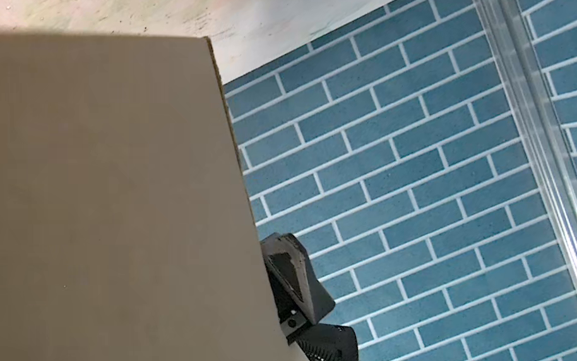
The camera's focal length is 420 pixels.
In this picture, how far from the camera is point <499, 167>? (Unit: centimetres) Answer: about 80.6 centimetres
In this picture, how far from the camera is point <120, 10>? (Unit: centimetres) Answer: about 28.1 centimetres
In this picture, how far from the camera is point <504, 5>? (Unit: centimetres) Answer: about 79.2 centimetres
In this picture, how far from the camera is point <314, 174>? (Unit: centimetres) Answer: about 75.8 centimetres
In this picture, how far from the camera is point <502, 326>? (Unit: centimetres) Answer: about 79.8 centimetres
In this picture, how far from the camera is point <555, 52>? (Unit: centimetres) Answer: about 76.1 centimetres
